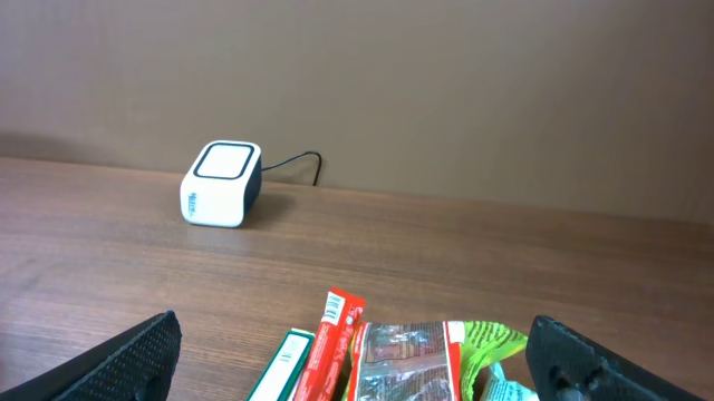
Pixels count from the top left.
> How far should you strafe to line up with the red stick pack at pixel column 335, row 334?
14 millimetres to the left
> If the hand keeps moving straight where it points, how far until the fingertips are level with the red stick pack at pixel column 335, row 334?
128 millimetres
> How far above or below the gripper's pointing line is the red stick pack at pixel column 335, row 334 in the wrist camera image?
129 millimetres down
